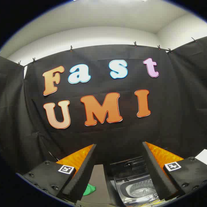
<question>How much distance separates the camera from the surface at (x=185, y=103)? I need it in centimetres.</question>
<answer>Roughly 86.2 centimetres</answer>
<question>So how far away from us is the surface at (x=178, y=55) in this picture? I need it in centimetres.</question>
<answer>Roughly 81.3 centimetres</answer>
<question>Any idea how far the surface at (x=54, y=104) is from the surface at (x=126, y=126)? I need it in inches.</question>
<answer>Roughly 31.3 inches</answer>
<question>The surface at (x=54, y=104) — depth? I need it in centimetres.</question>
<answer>Roughly 86.5 centimetres</answer>
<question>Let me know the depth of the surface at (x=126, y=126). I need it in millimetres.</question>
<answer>Roughly 911 millimetres</answer>
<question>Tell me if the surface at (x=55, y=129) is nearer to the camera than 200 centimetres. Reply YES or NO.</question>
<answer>YES</answer>
